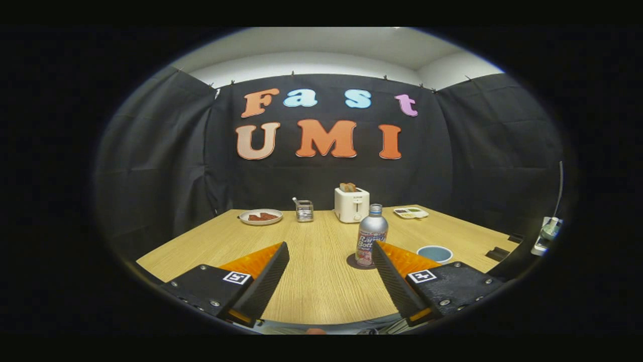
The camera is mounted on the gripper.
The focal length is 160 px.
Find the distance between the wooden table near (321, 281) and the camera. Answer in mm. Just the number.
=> 283
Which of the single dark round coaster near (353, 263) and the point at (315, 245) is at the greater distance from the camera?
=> point at (315, 245)
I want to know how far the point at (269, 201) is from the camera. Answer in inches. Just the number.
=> 33.6
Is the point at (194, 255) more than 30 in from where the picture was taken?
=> No.
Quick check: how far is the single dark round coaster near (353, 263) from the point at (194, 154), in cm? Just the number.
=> 98.7
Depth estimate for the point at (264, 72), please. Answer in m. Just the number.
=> 0.783
